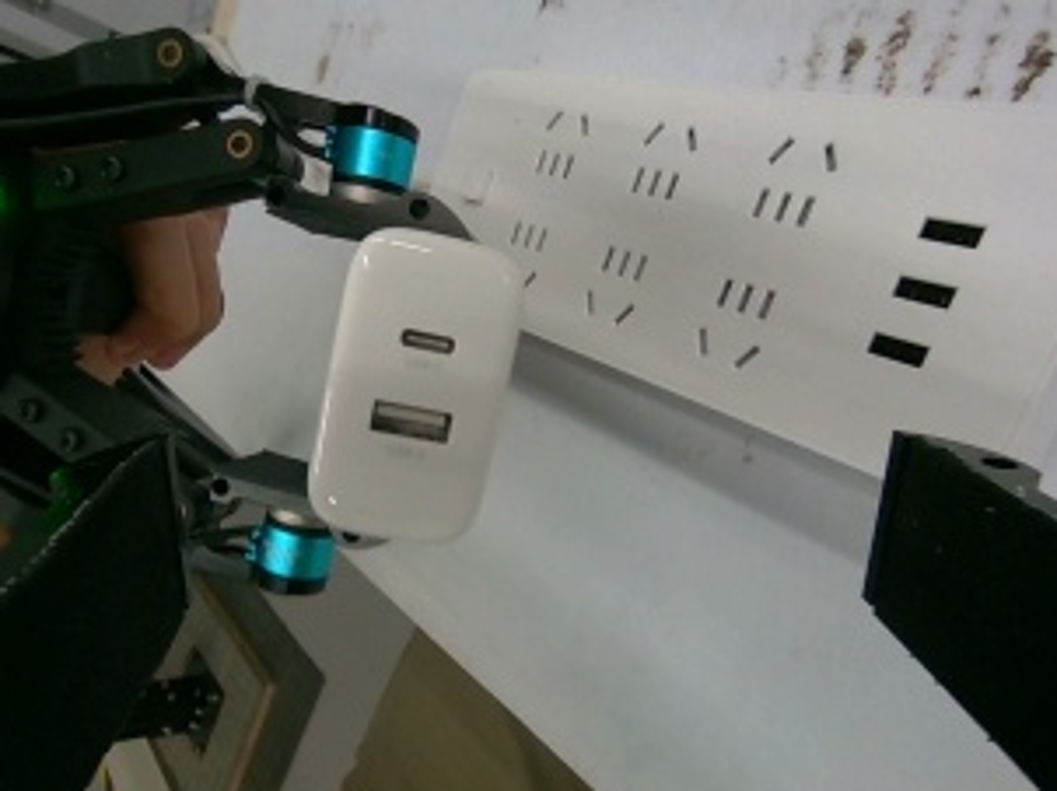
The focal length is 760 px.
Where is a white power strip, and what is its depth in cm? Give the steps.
Location: (824, 264)
Edge pixels: (789, 439), (816, 97)
Apparent size = sqrt((816 - 789)**2 + (439 - 97)**2) = 343 px
Actual size ~ 8.9 cm
Depth = focal length * actual size / apparent size = 760 * 8.9 / 343 = 19.7 cm
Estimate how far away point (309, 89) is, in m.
0.44
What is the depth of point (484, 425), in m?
0.12
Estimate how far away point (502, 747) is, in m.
0.43
